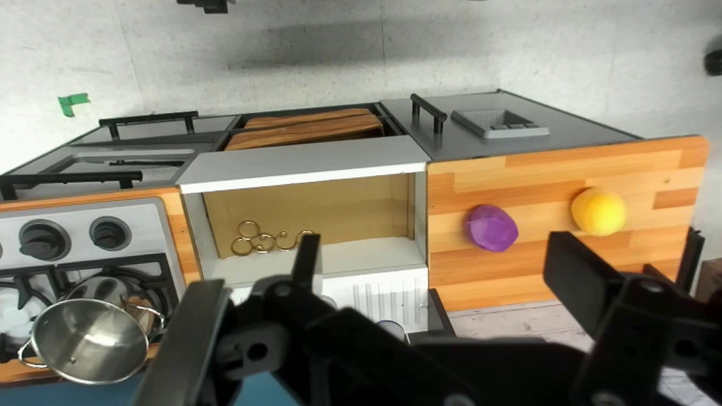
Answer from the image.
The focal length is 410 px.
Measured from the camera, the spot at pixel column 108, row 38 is 0.962 m away.
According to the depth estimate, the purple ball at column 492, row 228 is 0.552 m from the camera.
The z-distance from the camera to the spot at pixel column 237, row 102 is 1.052 m.
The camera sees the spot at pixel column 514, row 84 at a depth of 1.113 m.
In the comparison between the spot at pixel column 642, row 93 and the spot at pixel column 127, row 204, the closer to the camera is the spot at pixel column 127, row 204.
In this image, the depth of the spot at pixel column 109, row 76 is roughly 0.990 m.
